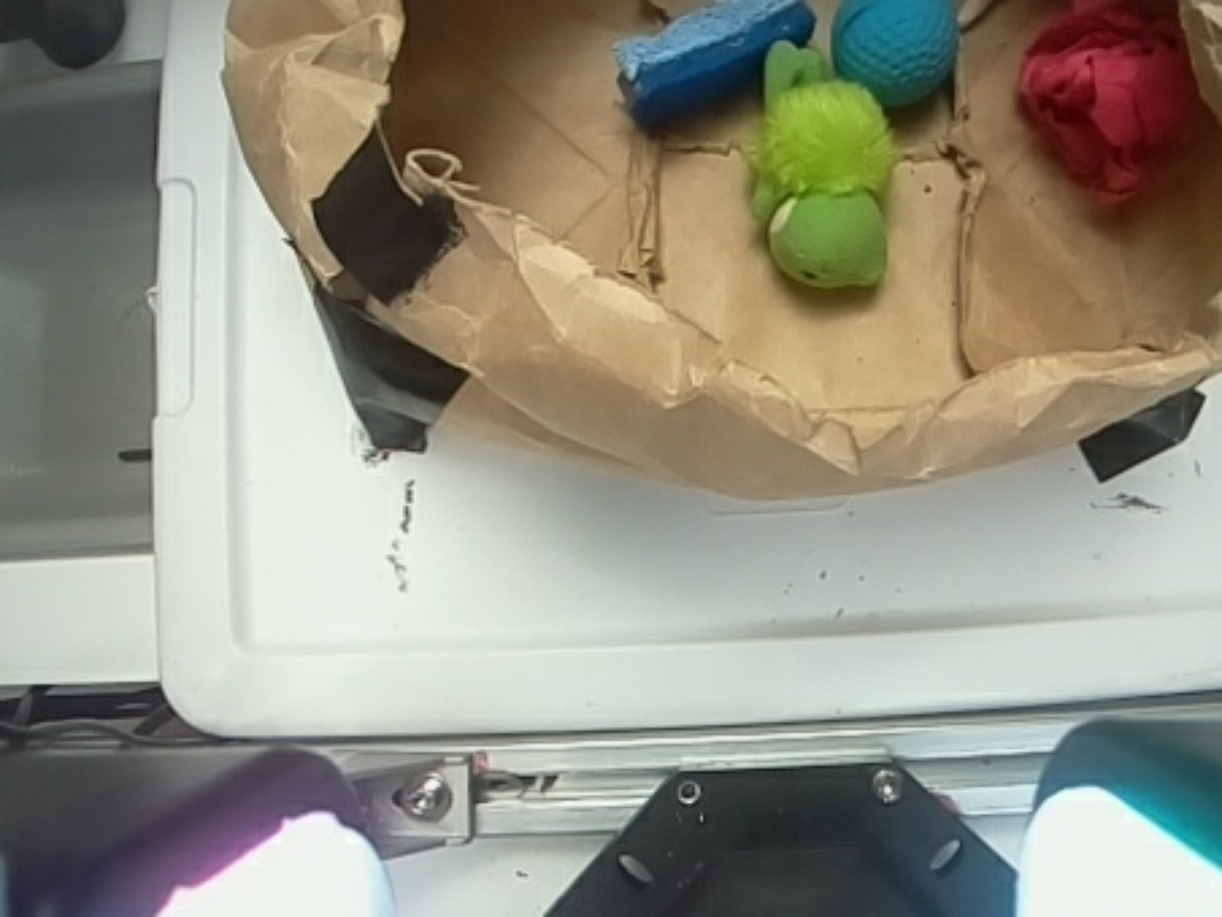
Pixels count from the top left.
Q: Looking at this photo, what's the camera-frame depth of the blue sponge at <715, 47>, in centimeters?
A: 27.0
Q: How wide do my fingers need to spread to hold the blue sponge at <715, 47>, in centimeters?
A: 2.8
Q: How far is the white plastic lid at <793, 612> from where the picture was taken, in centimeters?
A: 28.5
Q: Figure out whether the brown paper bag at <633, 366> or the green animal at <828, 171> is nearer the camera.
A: brown paper bag
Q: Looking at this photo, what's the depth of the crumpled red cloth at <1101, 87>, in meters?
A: 0.245
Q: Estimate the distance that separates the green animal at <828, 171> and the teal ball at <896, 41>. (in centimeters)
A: 4.5
